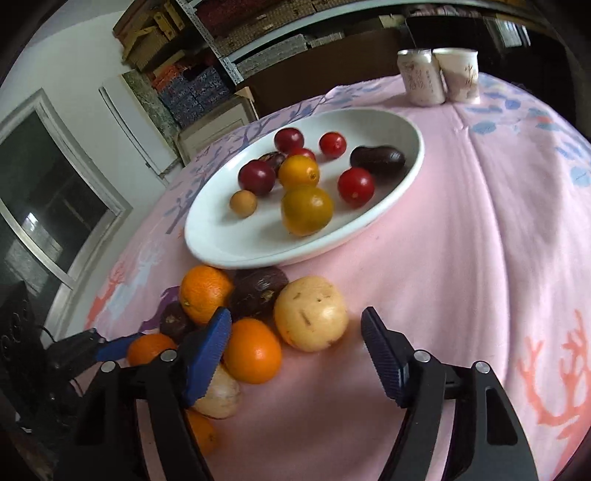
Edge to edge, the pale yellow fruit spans 1.5 inches.
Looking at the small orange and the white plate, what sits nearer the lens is the small orange.
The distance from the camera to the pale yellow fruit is 4.2 inches.
